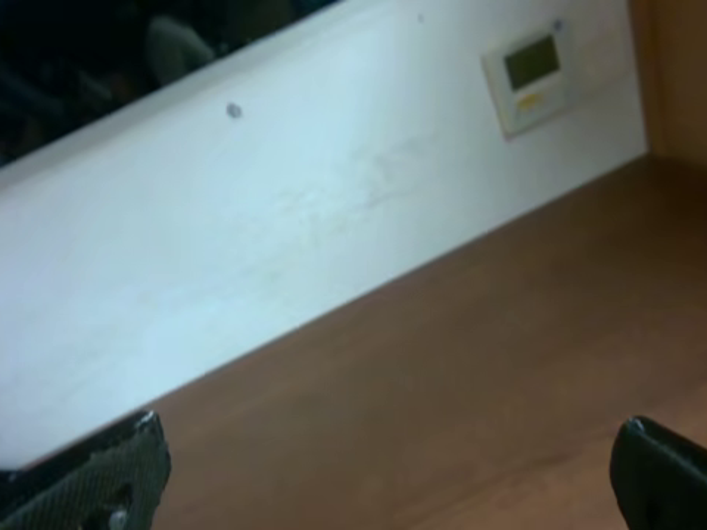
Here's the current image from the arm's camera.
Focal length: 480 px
(1) If I'm looking through this camera, how far away is point (438, 162) in centimetres?
Solution: 71.9 centimetres
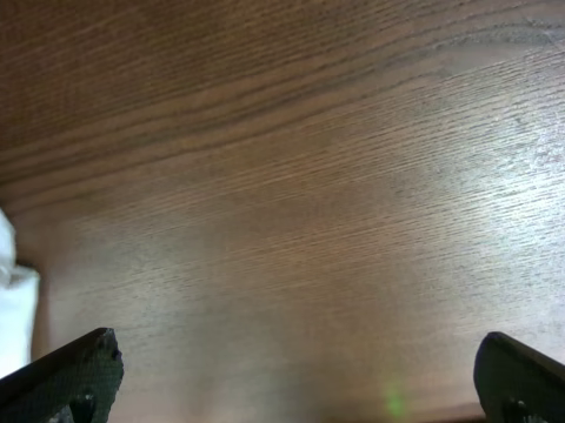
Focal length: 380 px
(2) If I'm looking through this camera, how far away is point (412, 132) in centimetres?
Solution: 18.6 centimetres
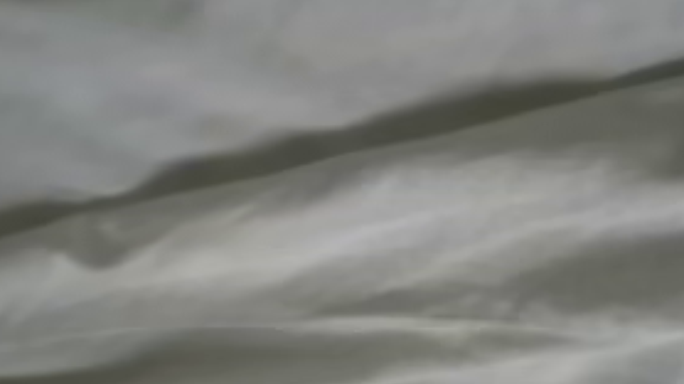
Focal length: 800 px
(3) If I'm looking through this camera, how far away is point (505, 353) in centimetres?
Solution: 19.7 centimetres
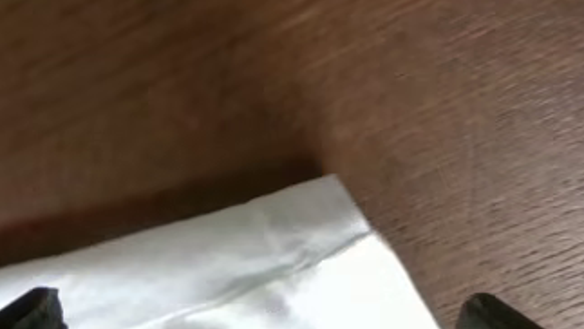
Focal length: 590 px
(4) If I'm looking through this camera, how far away is point (125, 308) in centimetres?
Solution: 13.9 centimetres
